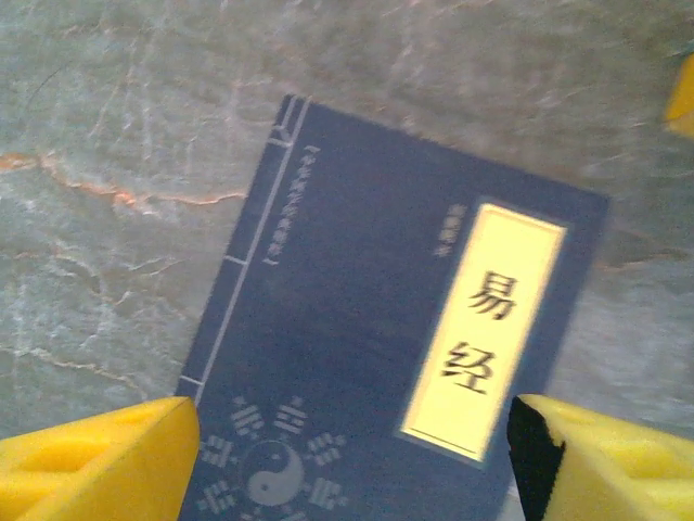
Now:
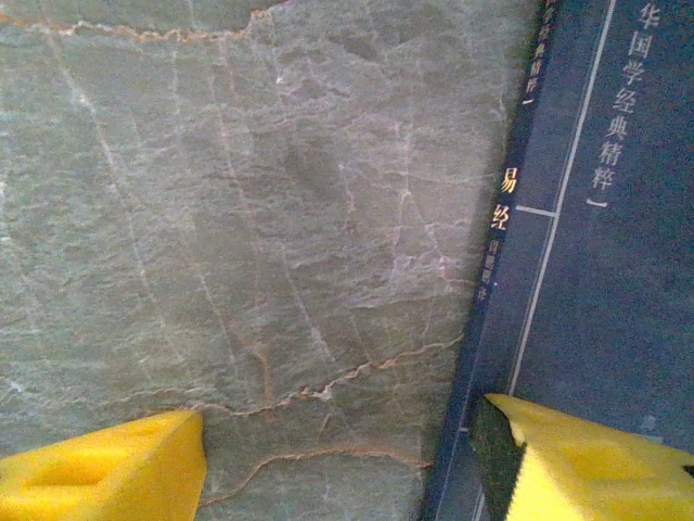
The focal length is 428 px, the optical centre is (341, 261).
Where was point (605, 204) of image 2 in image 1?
moved
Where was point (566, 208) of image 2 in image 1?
moved
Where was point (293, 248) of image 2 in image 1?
[614, 375]
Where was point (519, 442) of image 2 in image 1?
on the gripper
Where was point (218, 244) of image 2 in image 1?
[578, 362]
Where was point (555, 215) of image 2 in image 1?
moved
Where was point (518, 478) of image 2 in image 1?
on the gripper
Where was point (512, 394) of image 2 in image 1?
on the gripper
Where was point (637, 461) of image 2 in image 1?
on the gripper
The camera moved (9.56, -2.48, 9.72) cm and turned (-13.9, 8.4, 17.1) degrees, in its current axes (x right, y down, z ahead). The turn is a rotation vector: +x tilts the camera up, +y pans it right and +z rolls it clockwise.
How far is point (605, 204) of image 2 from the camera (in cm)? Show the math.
Match in image 1: it moved, so can't triangulate
Estimated depth ≈ 8.7 cm
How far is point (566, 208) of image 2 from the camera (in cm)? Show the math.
Match in image 1: it moved, so can't triangulate
Estimated depth ≈ 8.6 cm
